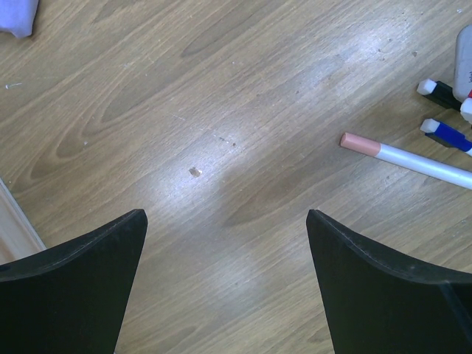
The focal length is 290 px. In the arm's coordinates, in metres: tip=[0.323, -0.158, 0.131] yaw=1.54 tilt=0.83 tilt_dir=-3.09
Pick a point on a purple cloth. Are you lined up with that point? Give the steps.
Purple cloth: at (17, 12)
Where the gripper would land if lowered vertically: (242, 195)
Offset right in the image ≈ -0.189 m
Offset up in the image ≈ 0.159 m
Image right, in the arm's axes = (cos(yaw), sin(yaw)) = (cos(1.54), sin(1.54)) = (0.031, 1.000)
Image up, in the arm's axes = (-sin(yaw), cos(yaw)) = (-1.000, 0.031)
Move = offset right × image right + offset up × image up = -0.189 × (0.031, 1.000) + 0.159 × (-1.000, 0.031) = (-0.165, -0.184) m
Goal = tip + move = (0.323, -0.158) + (-0.165, -0.184) = (0.158, -0.342) m
Length of the move = √((-0.165)² + (-0.184)²) = 0.247 m
Lined up (within 0.02 m)? 0.247 ≥ 0.02, so no
